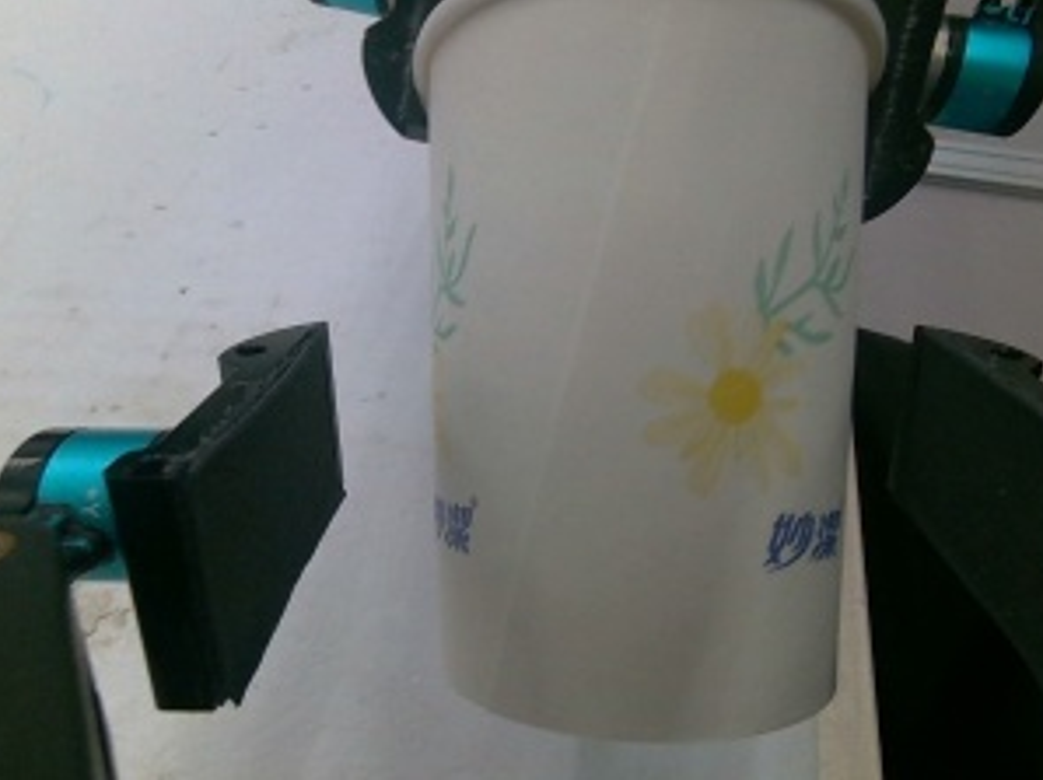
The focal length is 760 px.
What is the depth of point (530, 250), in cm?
8.6
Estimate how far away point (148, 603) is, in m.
0.070
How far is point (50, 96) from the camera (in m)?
0.317
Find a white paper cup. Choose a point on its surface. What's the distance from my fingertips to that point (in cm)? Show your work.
Where the fingertips would meet: pixel (614, 409), depth ≈ 11.4 cm
White paper cup: pixel (645, 75), depth ≈ 6.8 cm
Ahead = object depth - fingertip depth = 6.8 - 11.4 = -4.6 cm
Right of the fingertips ≈ -0.1 cm
Down from the fingertips ≈ -3.3 cm
Straight-line distance = √(ahead² + right² + down²) = √((-4.6)² + (-0.1)² + (-3.3)²) = 5.7 cm
